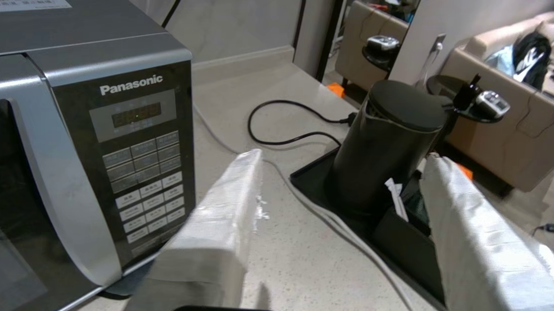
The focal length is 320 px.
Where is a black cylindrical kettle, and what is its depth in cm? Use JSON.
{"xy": [400, 120], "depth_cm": 41.7}
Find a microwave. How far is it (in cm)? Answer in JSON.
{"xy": [93, 150], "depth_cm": 23.5}
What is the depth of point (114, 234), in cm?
30.5
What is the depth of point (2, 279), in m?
0.249
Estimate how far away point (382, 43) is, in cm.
149.1
